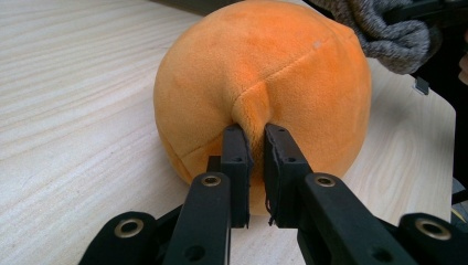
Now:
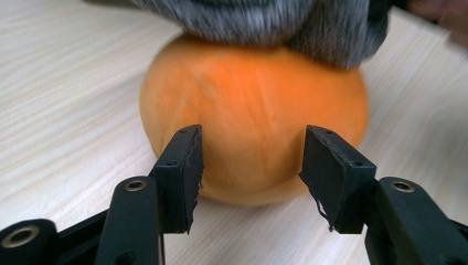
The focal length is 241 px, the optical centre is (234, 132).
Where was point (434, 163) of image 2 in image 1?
[396, 172]
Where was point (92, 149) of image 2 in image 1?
[83, 126]
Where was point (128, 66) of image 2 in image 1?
[123, 48]
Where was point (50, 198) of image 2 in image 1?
[32, 173]
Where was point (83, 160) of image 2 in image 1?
[72, 136]
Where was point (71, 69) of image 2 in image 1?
[58, 39]
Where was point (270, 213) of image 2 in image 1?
hidden
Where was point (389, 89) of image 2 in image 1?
hidden
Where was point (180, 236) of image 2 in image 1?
hidden
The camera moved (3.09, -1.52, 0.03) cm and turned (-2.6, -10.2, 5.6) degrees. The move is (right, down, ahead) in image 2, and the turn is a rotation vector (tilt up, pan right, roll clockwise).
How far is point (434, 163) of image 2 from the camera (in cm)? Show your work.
Same point in image 1: (396, 172)
Lens distortion: small
Corrected for the turn = (396, 172) rotated by (2.6, 10.2, -5.6) degrees = (470, 146)
Disparity in x = 470 - 434 = 36 px
Pixels from centre = 470 - 234 = 236 px
Depth = (focal length × move right - pixels from centre × move ahead) / disparity = (241 × 3.09 - 236 × 0.03) / 36 = (744.69 - 7.08) / 36 = 737.61 / 36 = 20.5 cm
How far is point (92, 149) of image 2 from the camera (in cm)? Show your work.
Same point in image 1: (83, 126)
Lens distortion: small
Corrected for the turn = (83, 126) rotated by (2.6, 10.2, -5.6) degrees = (137, 128)
Disparity in x = 137 - 92 = 45 px
Pixels from centre = 137 - 234 = -97 px
Depth = (focal length × move right - pixels from centre × move ahead) / disparity = (241 × 3.09 - (-97) × 0.03) / 45 = (744.69 - (-2.91)) / 45 = 747.6 / 45 = 16.6 cm
